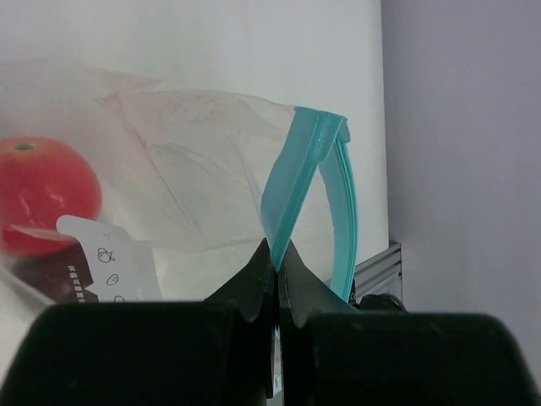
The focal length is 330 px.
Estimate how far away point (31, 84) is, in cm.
27.4
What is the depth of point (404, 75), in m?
0.706
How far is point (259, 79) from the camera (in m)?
0.448
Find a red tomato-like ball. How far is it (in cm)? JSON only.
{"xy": [47, 182], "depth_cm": 23.1}
